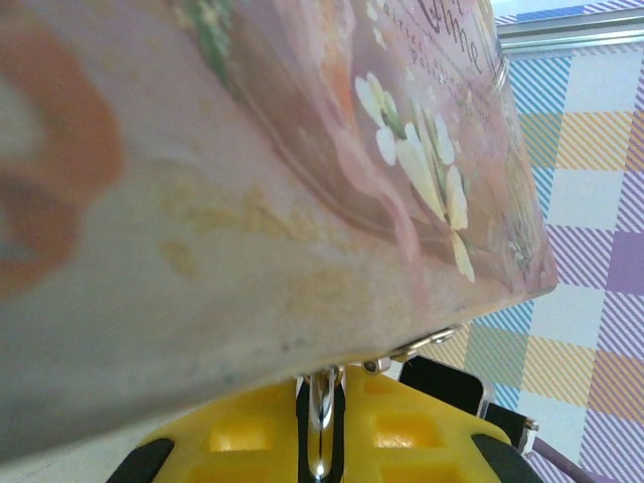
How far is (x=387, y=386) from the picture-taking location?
3.12 inches

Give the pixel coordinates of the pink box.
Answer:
(302, 151)

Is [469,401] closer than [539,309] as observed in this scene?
Yes

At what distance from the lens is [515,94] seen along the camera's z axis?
65.0cm

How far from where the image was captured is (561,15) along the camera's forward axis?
23.13 inches

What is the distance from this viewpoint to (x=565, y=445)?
0.585m

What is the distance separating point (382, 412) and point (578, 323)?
2.127 feet

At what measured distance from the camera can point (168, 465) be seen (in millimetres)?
55

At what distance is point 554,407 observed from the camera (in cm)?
59.4

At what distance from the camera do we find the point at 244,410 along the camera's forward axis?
0.233 ft

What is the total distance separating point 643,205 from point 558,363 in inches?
10.21

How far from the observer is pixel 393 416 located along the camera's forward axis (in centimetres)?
7.0

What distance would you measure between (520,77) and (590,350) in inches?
17.44

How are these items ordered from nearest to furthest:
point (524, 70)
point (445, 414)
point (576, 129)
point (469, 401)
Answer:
point (445, 414)
point (469, 401)
point (576, 129)
point (524, 70)

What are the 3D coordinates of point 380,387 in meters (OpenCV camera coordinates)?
(0.013, 0.029, 0.079)

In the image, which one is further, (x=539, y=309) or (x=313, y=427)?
(x=539, y=309)

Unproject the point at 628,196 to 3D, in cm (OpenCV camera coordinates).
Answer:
(45.3, -6.7, 56.8)
